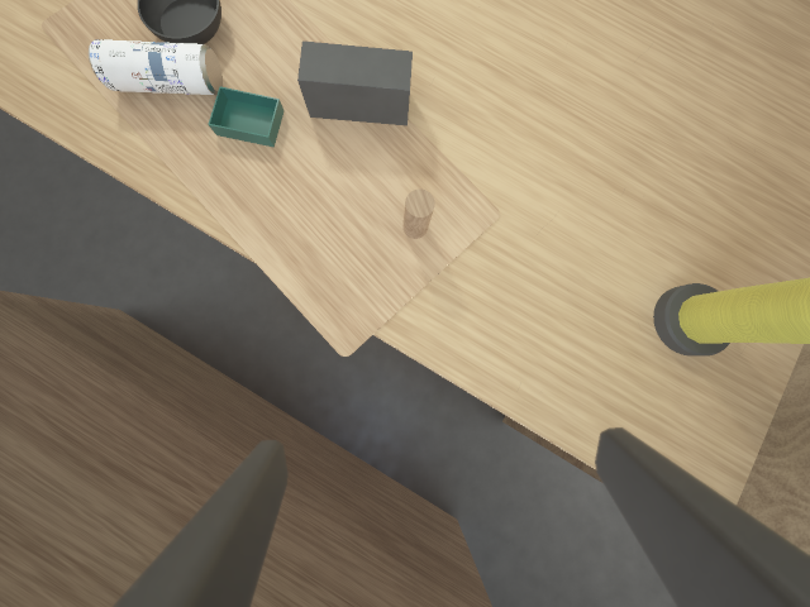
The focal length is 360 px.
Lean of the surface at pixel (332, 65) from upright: 90°
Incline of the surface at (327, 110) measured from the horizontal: 90°
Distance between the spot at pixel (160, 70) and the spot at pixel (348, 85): 227mm
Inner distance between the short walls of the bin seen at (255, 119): 72mm
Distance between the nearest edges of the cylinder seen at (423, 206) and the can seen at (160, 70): 287mm
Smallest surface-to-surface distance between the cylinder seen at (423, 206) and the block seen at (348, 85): 124mm
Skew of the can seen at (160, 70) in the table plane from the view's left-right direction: 1°
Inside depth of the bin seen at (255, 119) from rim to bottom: 20mm
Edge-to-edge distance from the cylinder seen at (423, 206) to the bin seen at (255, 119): 195mm
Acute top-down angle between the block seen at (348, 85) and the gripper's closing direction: 6°
